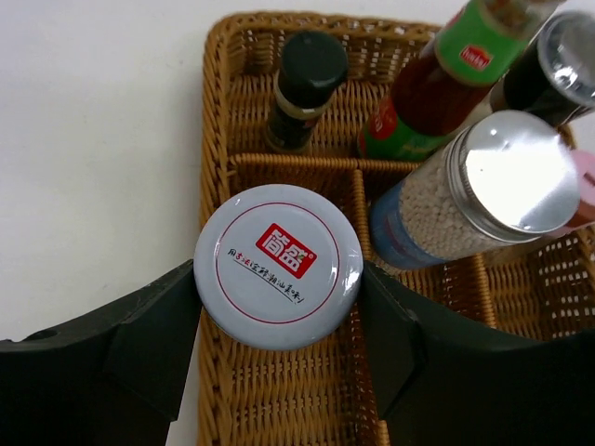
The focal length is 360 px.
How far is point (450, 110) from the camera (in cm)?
21.2
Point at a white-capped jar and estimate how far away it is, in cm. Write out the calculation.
Location: (280, 262)
Opposite edges: (194, 267), (362, 267)
Size in the image = 362 − 194 = 168 px
Real size ≈ 6.1 cm
Distance from the camera = focal length × real size ÷ size in the image = 360 × 6.1 ÷ 168 = 13.1 cm
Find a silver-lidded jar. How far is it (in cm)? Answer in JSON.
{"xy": [498, 188], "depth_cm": 15.2}
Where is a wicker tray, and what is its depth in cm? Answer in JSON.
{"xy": [309, 395], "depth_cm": 25.7}
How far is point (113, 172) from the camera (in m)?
0.284
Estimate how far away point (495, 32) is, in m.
0.168
